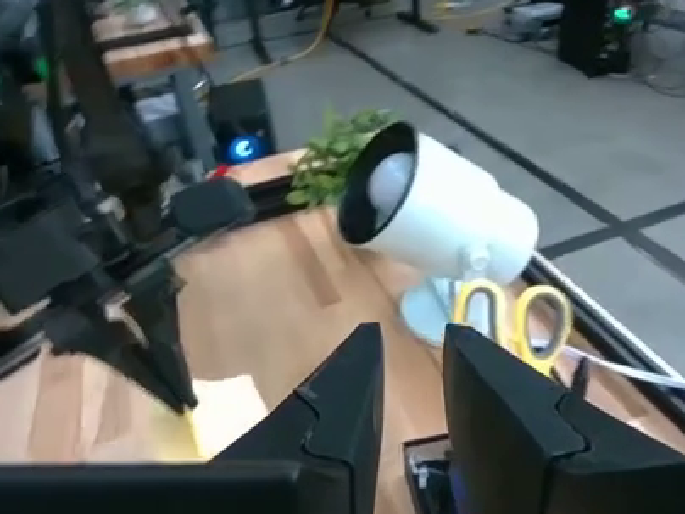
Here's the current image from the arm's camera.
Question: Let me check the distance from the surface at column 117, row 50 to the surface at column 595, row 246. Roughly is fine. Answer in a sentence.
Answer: The surface at column 117, row 50 and the surface at column 595, row 246 sit about 170 centimeters from each other.

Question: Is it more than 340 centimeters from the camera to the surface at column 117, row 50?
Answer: no

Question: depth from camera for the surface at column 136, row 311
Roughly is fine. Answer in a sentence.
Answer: The camera is separated from the surface at column 136, row 311 by 31 centimeters.

